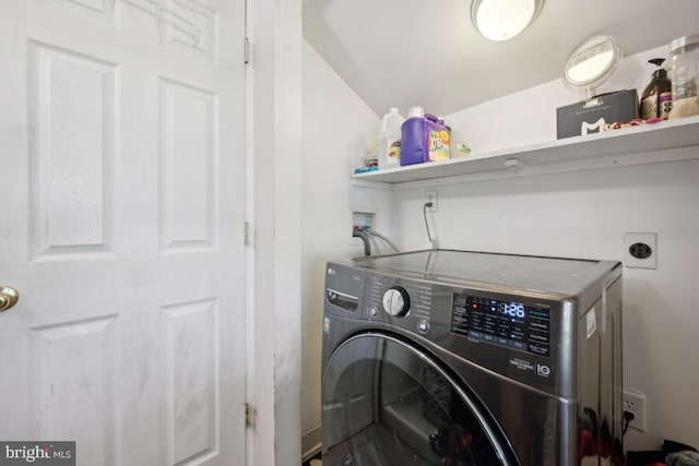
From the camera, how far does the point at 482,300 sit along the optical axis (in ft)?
1.97

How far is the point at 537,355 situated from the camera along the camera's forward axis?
521 millimetres

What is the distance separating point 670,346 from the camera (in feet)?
3.23

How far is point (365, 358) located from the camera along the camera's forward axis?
2.68 ft

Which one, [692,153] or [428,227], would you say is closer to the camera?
[692,153]

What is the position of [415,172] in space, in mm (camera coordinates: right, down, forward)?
(321, -292, 1405)

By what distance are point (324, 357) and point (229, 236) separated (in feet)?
2.05

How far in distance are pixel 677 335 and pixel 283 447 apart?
4.76 feet

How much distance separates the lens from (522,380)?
534 mm

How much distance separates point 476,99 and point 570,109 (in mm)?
453

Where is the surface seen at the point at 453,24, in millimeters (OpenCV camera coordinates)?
(427, -853, 1183)

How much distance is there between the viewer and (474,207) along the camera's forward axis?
1.45m

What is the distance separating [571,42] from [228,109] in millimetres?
1351

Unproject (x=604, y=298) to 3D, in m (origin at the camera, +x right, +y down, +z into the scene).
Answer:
(0.60, 0.15, 0.68)

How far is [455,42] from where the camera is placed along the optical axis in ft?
4.03

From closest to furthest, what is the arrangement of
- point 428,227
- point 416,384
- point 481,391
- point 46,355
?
1. point 481,391
2. point 416,384
3. point 46,355
4. point 428,227

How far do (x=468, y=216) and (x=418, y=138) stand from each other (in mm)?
486

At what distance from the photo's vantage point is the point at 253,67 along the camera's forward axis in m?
1.24

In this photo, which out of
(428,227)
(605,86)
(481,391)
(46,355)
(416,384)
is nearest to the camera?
(481,391)

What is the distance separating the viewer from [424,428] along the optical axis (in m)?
0.69

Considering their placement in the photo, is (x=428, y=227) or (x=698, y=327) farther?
(x=428, y=227)

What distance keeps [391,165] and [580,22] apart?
84 centimetres

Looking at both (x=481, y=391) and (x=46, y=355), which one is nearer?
(x=481, y=391)
